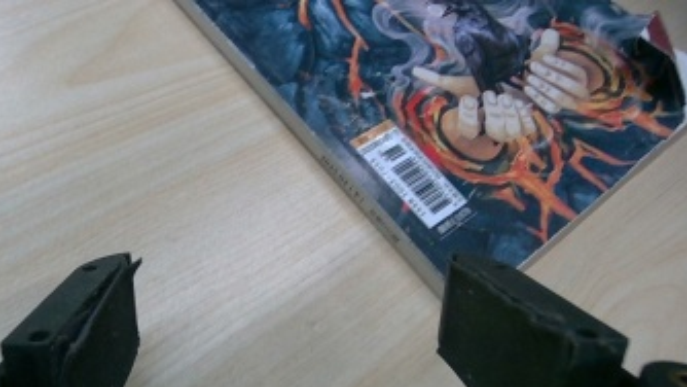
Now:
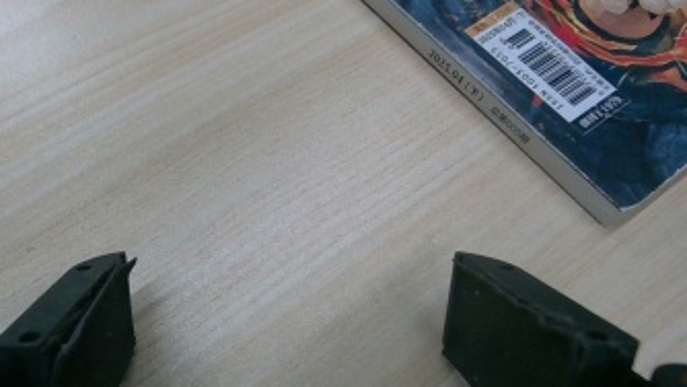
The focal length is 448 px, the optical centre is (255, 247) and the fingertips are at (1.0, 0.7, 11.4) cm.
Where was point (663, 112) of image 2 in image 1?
[500, 224]
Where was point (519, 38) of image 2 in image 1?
[393, 152]
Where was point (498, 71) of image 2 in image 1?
[375, 179]
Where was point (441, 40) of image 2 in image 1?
[330, 148]
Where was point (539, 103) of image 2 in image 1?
[407, 210]
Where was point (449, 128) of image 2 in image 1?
[334, 225]
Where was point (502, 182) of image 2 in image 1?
[377, 275]
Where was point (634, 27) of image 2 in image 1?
[482, 151]
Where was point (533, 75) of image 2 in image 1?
[403, 185]
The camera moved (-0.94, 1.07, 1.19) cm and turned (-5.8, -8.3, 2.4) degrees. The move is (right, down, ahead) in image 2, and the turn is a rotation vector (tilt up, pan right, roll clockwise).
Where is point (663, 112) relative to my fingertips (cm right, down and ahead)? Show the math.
In image 1: (500, 224)
Lens distortion: small
Corrected for the turn = (500, 224) rotated by (5.8, 8.3, -2.4) degrees = (594, 161)
Disparity in x = 594 - 663 = -69 px
Pixels from centre = 594 - 255 = 339 px
Depth = (focal length × move right - pixels from centre × move ahead) / disparity = (448 × (-0.94) - 339 × 1.19) / (-69) = (-421.12 - 403.41) / (-69) = -824.53 / (-69) = 11.9 cm
Right of the camera = (x - centre x) × depth / focal length = (663 - 255) × 11.9 / 448 = 10.8 cm
Down from the camera = (y - centre y) × depth / focal length = (112 - 247) × 11.9 / 448 = -3.6 cm
From the fingertips = (right, down, depth) - fingertips = (10.8, -3.6, 11.9) - (1.0, 0.7, 11.4) = (9.8, -4.3, 0.5) cm
If I closed now, would that point be between the fingertips? no
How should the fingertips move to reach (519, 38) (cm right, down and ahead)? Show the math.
In image 1: (393, 152)
Lens distortion: small
Corrected for the turn = (393, 152) rotated by (5.8, 8.3, -2.4) degrees = (468, 88)
Disparity in x = 468 - 519 = -51 px
Pixels from centre = 468 - 255 = 213 px
Depth = (focal length × move right - pixels from centre × move ahead) / disparity = (448 × (-0.94) - 213 × 1.19) / (-51) = (-421.12 - 253.47) / (-51) = -674.59 / (-51) = 13.2 cm
Right of the camera = (x - centre x) × depth / focal length = (519 - 255) × 13.2 / 448 = 7.8 cm
Down from the camera = (y - centre y) × depth / focal length = (38 - 247) × 13.2 / 448 = -6.2 cm
From the fingertips = (right, down, depth) - fingertips = (7.8, -6.2, 13.2) - (1.0, 0.7, 11.4) = (6.8, -6.9, 1.8) cm
If I closed now, would that point be between the fingertips? no
